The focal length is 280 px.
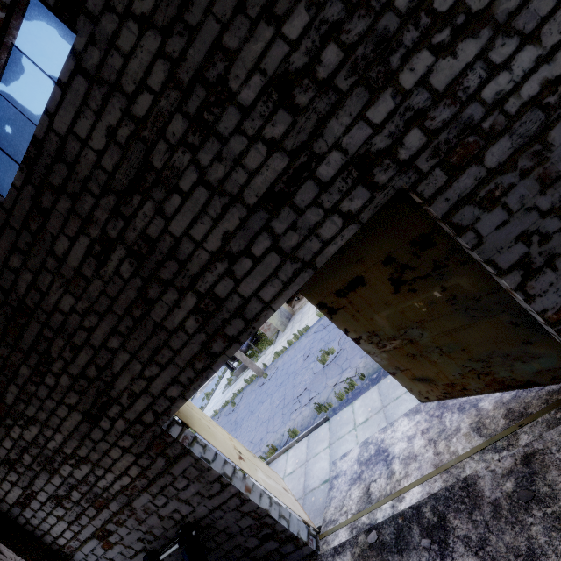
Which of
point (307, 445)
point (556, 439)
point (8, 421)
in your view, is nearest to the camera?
point (556, 439)

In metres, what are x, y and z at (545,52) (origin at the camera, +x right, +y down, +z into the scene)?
(2.61, -2.25, 2.76)

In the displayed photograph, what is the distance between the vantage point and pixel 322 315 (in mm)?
17547

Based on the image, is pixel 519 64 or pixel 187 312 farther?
pixel 187 312

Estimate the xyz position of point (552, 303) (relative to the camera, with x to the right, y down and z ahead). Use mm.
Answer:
(3318, 283, 3420)

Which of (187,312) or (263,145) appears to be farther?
(187,312)

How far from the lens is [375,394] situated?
811 cm

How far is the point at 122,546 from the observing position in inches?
249

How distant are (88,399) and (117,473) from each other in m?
1.78

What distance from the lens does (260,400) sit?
15539 mm

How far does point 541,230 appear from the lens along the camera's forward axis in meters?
3.21

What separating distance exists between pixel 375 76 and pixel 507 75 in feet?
4.26

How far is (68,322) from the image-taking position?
468 centimetres

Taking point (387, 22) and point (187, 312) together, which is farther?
point (187, 312)

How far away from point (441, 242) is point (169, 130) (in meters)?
3.82

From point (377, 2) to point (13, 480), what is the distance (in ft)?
34.8

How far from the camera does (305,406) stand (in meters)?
10.9

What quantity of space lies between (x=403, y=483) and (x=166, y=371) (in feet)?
15.3

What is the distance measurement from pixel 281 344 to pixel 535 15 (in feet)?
63.9

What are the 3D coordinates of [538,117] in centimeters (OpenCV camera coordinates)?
(268, -170, 292)

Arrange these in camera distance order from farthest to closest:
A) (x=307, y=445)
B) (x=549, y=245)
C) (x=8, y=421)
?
1. (x=307, y=445)
2. (x=8, y=421)
3. (x=549, y=245)

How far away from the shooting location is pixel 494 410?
4.80 meters

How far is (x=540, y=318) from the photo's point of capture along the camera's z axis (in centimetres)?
354
